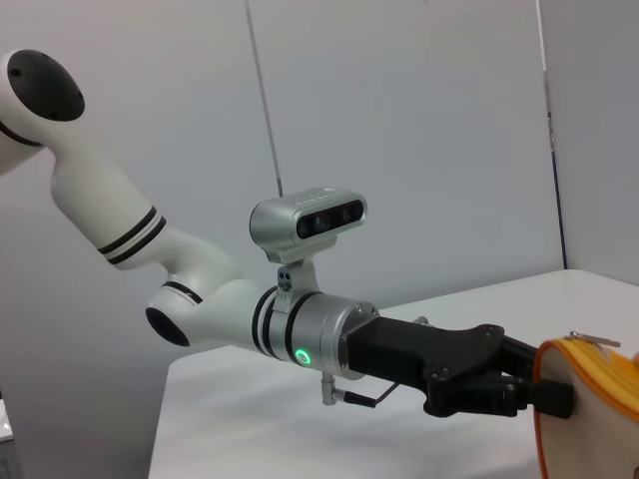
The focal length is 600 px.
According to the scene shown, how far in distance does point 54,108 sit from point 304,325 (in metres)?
0.266

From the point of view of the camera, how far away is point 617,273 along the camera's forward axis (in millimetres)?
834

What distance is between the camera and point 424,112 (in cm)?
87.0

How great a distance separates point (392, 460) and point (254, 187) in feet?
1.506

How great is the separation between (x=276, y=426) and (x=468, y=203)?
47.9 cm

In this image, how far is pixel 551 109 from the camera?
0.898 metres

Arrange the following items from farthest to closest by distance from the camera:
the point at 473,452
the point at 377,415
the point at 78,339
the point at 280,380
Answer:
1. the point at 78,339
2. the point at 280,380
3. the point at 377,415
4. the point at 473,452

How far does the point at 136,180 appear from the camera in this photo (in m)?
0.804

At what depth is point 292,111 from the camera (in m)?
0.831

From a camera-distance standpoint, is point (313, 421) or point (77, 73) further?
point (77, 73)

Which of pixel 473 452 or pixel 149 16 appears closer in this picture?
pixel 473 452

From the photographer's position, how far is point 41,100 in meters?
0.484

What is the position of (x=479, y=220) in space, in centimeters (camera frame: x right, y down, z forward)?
(22.9, -3.1, 90.5)

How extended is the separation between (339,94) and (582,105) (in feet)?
1.091

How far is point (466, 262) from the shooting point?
91.1 centimetres

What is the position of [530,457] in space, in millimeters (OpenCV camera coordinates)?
(151, 161, 452)

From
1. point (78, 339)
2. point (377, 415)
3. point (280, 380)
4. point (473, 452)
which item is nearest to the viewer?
point (473, 452)

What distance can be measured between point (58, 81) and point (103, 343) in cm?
42.0

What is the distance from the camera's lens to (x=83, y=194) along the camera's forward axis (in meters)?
0.515

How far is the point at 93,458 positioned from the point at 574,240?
75.1 centimetres

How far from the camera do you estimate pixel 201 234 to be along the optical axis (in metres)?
0.832

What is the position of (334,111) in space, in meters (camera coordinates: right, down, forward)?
(0.012, -0.181, 0.844)
